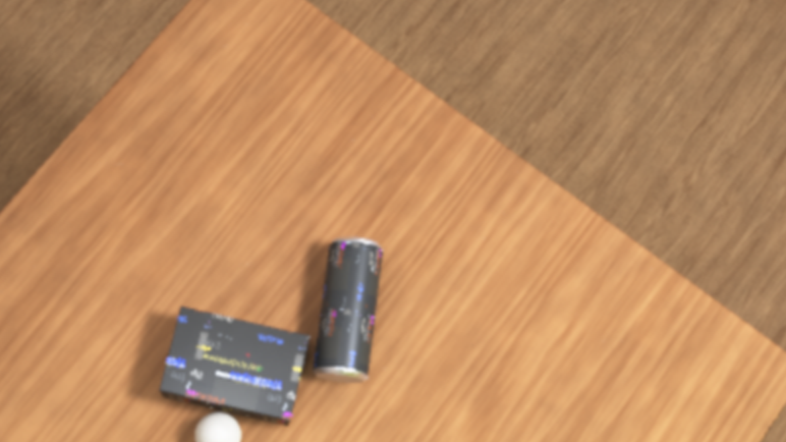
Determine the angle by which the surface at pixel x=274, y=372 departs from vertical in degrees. around 90 deg
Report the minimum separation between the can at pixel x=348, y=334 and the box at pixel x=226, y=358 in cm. around 0.8 cm
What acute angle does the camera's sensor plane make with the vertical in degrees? around 71 deg
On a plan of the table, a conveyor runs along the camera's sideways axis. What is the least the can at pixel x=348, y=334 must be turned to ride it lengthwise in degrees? around 84 deg
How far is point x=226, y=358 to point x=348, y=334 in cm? around 11.6 cm
